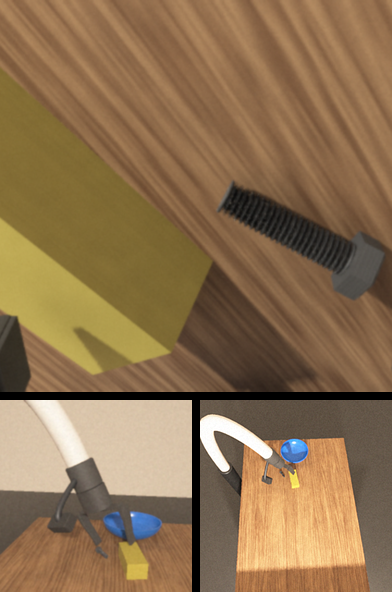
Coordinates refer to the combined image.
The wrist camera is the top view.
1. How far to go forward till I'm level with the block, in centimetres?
0.8 cm.
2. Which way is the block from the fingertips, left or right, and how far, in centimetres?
Left 4.5 cm.
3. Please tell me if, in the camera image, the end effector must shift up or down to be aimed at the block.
Up.
